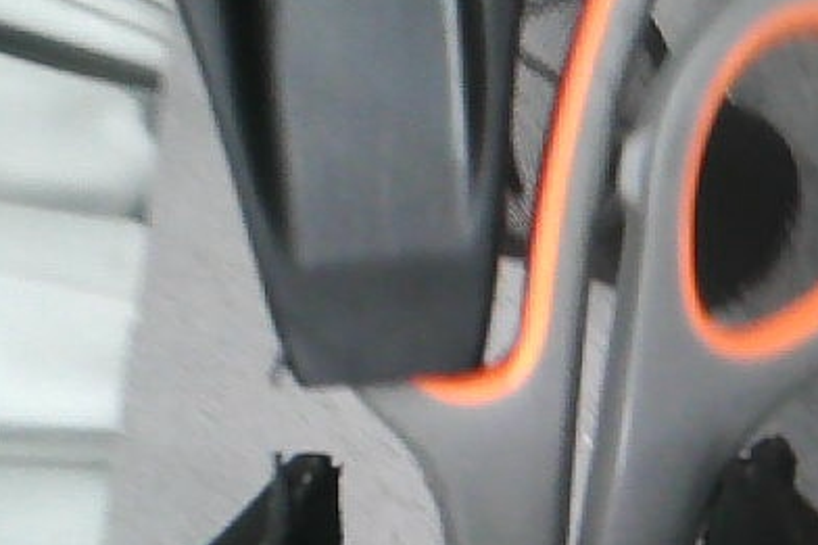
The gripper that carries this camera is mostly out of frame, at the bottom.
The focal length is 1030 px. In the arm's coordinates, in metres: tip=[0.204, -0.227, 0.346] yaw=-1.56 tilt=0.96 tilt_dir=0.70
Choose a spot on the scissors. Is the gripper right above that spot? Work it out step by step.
Scissors: pixel (693, 362)
Going straight down, the gripper lands at: (523, 528)
Offset right in the picture ≈ 0.023 m
Offset up in the picture ≈ 0.016 m
Picture right, in the arm's axes = (cos(yaw), sin(yaw)) = (cos(-1.56), sin(-1.56)) = (0.011, -1.000)
Picture up, in the arm's axes = (-sin(yaw), cos(yaw)) = (1.000, 0.011)
Move = offset right × picture right + offset up × picture up = 0.023 × (0.011, -1.000) + 0.016 × (1.000, 0.011) = (0.016, -0.023) m
Target = tip + move = (0.204, -0.227) + (0.016, -0.023) = (0.220, -0.250) m
Distance to move = √(0.016² + (-0.023)²) = 0.028 m
Lined up (within 0.02 m)? 0.028 ≥ 0.02, so no
